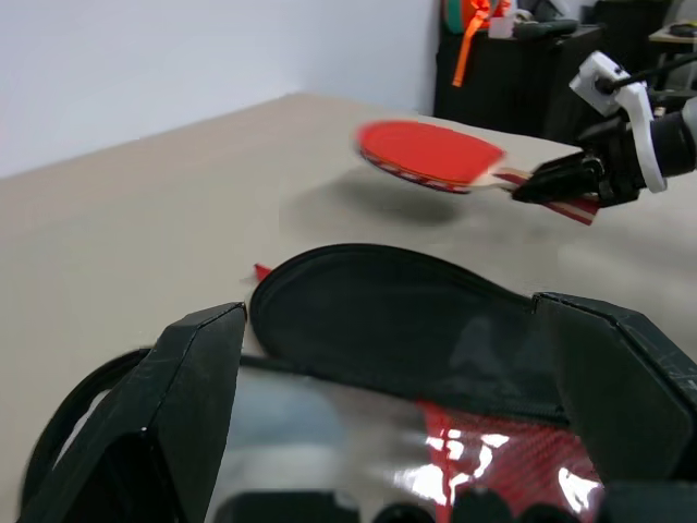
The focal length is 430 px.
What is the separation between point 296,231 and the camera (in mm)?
420

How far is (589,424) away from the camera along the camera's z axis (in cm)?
8.3

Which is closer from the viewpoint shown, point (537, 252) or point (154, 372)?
point (154, 372)

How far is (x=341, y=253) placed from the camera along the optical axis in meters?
0.379

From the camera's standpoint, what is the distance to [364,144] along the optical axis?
433 mm

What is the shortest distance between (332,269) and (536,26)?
0.943 meters

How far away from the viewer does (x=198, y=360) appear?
0.249ft

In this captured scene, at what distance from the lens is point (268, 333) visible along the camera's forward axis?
29.9 cm

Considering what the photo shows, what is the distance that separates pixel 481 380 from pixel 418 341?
0.050 metres

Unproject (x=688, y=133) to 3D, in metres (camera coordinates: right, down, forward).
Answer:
(0.244, -0.095, 0.302)

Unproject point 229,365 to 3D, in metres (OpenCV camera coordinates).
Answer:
(-0.026, 0.022, 0.094)

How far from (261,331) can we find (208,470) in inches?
8.93

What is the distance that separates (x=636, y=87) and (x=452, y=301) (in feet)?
0.706

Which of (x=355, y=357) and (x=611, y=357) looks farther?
(x=355, y=357)

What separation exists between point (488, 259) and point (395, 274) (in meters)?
0.089

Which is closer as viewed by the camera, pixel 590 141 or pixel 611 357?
pixel 611 357

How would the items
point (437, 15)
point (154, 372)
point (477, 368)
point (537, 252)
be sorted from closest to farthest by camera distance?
point (154, 372) < point (477, 368) < point (537, 252) < point (437, 15)

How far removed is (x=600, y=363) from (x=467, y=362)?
8.29 inches

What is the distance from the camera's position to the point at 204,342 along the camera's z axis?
3.15 inches

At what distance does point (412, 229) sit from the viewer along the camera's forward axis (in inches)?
16.68

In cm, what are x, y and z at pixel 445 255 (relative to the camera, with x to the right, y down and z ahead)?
(8.8, -0.9, 38.6)

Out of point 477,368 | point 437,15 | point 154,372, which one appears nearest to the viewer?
point 154,372

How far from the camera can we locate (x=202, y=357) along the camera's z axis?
78mm
